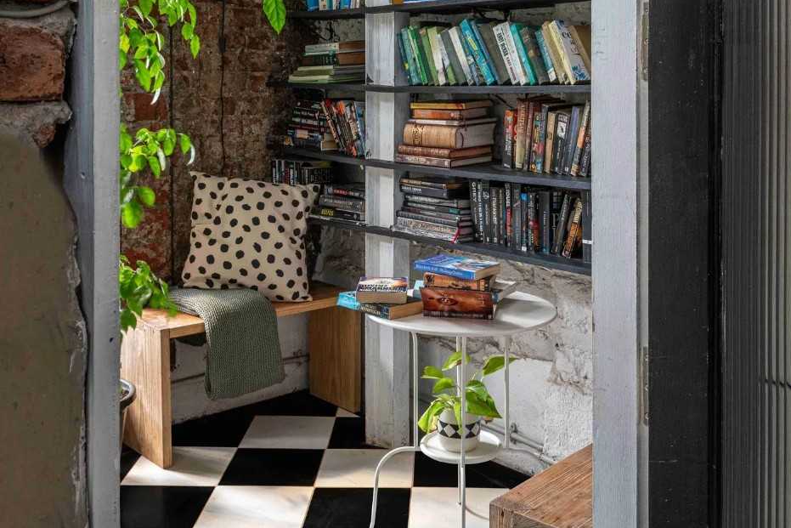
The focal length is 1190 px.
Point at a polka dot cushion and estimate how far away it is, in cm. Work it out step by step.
Location: (249, 236)
Opposite edges: (192, 212), (305, 260)
Size in the image = √((305 - 192)² + (260 - 212)²) = 123 px
True size ≈ 45.0 cm
Distance = focal length × true size / size in the image = 1190 × 45.0 / 123 = 435.4 cm
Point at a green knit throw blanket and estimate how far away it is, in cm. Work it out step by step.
Location: (235, 338)
Opposite edges: (204, 288), (261, 389)
Size in the image = √((261 - 204)² + (389 - 288)²) = 116 px
True size ≈ 39.8 cm
Distance = focal length × true size / size in the image = 1190 × 39.8 / 116 = 408.3 cm
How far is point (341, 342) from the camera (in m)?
4.557
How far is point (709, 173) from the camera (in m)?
2.194
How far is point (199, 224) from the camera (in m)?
4.419
